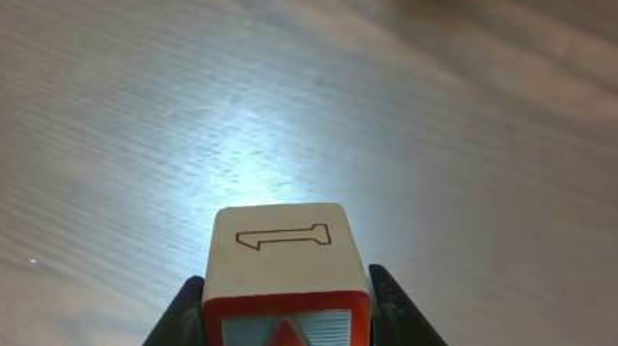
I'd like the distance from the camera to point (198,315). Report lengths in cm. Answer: Depth: 7.8 centimetres.
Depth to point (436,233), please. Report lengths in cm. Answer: 21.6 centimetres or so.
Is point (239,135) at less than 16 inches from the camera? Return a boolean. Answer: True
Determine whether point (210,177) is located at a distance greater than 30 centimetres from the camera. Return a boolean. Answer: False
